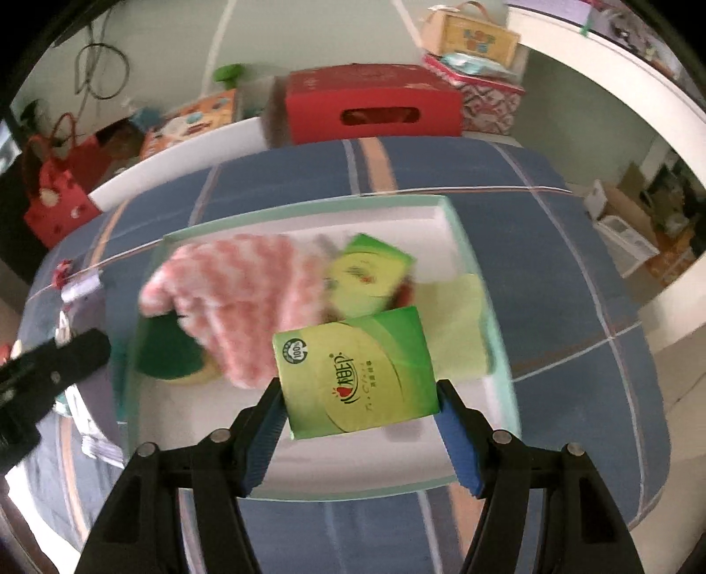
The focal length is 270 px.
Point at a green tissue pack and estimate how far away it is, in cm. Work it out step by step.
Location: (349, 375)
Endpoints: (282, 389), (430, 359)
Apparent size = √((430 − 282)² + (389 − 359)²) = 151 px
Real size ≈ 6.2 cm
Depth = focal length × real size / apparent size = 270 × 6.2 / 151 = 11.1 cm
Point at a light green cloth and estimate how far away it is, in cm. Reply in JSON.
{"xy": [449, 307], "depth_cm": 19.8}
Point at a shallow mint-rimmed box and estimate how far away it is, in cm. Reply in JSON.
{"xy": [371, 463], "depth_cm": 16.8}
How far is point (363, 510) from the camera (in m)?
0.154
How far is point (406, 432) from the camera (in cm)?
17.7
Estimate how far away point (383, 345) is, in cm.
11.0
